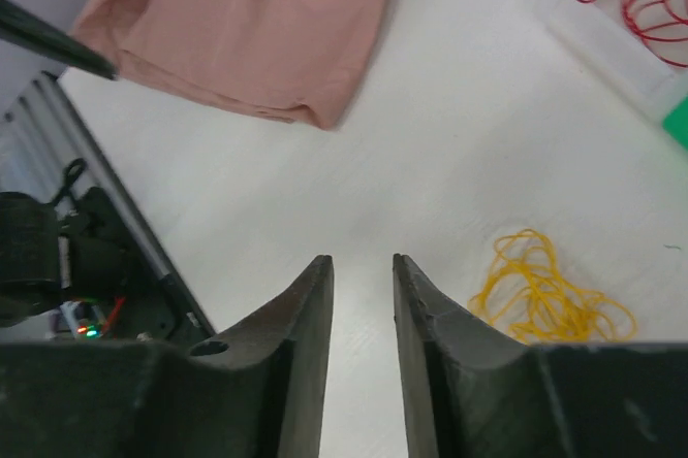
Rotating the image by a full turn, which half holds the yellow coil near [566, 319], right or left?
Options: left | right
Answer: right
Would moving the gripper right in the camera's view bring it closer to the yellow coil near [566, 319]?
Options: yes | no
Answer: yes
